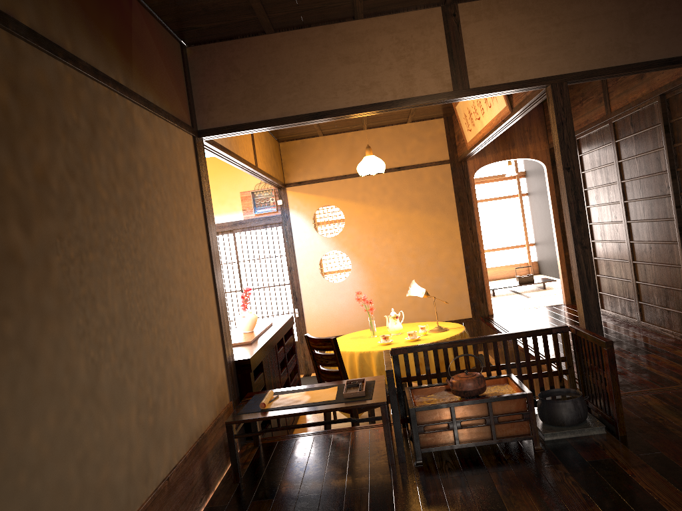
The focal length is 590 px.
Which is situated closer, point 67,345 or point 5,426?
point 5,426

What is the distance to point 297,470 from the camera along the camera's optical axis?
10.7 ft

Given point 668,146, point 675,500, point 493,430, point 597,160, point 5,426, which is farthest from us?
point 597,160

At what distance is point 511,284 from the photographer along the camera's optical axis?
9627 mm

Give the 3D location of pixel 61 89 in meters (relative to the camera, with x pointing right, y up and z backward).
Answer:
(-1.00, 0.53, -2.11)

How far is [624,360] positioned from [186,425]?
11.0 ft

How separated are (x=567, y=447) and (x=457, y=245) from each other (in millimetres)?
4664

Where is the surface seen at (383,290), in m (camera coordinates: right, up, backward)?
(0.55, -0.67, -7.63)

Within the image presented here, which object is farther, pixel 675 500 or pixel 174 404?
pixel 174 404

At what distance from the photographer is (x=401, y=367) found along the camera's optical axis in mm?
4948

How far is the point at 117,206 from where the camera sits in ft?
8.03

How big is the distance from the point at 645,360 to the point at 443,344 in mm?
1821

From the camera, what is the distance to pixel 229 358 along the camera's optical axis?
378cm

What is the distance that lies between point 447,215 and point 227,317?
14.3 ft

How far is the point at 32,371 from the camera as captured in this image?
171cm

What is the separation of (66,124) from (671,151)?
4.41 meters

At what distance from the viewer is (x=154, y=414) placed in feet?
8.27

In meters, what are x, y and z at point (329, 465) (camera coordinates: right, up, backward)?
(-0.06, -1.25, -3.25)

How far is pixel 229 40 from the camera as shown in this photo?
12.4 ft

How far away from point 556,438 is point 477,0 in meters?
2.64

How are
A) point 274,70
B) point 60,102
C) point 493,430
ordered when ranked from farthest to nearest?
point 274,70 → point 493,430 → point 60,102

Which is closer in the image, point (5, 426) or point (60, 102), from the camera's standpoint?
point (5, 426)

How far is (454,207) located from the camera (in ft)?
24.9
